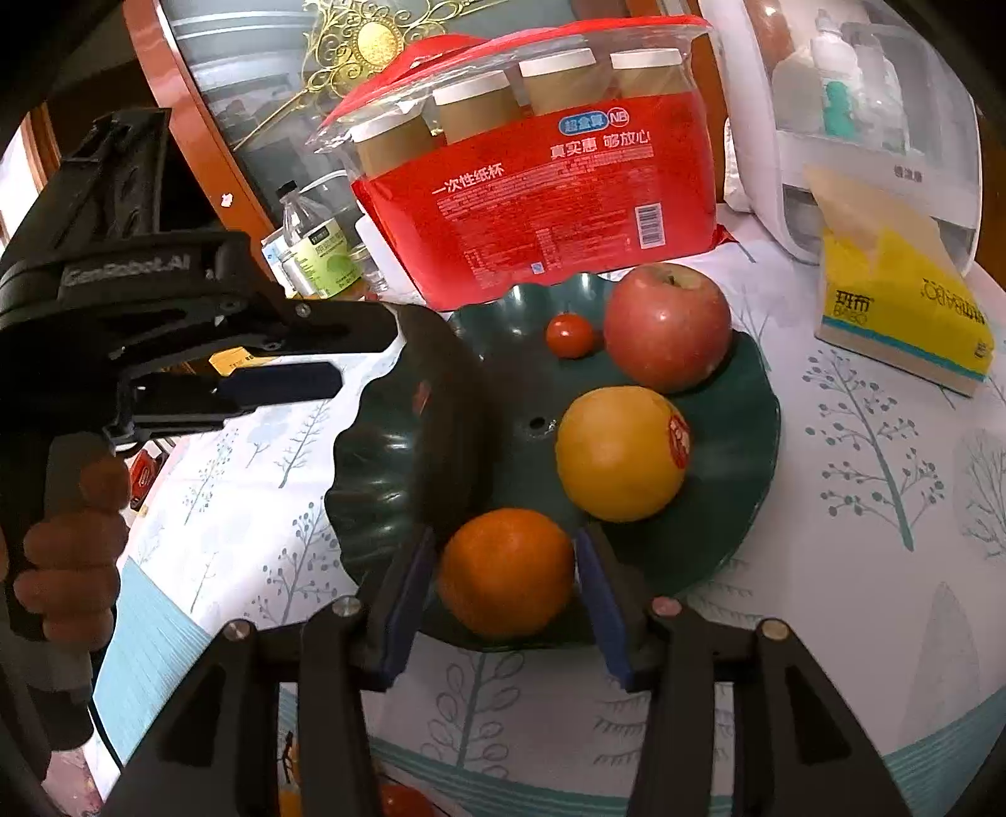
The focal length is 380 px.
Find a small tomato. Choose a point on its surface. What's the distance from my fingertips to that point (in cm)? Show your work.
Where the fingertips would meet: at (507, 538), depth: about 12.9 cm
Small tomato: at (569, 335), depth: about 22.0 cm
Ahead = object depth - fingertip depth = 22.0 - 12.9 = 9.1 cm
Right of the fingertips: about 3.8 cm
Down from the fingertips: about -9.4 cm
Total distance = sqrt(ahead^2 + right^2 + down^2) = sqrt(9.1^2 + 3.8^2 + (-9.4)^2) = 13.6 cm
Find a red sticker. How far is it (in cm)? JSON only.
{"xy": [679, 442], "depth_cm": 12.8}
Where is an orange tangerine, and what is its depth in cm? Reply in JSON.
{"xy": [507, 572], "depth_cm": 10.1}
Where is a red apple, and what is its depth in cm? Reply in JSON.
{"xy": [668, 327], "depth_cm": 15.4}
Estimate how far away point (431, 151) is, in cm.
22.6
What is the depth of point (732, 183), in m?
0.319
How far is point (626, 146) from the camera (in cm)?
20.4
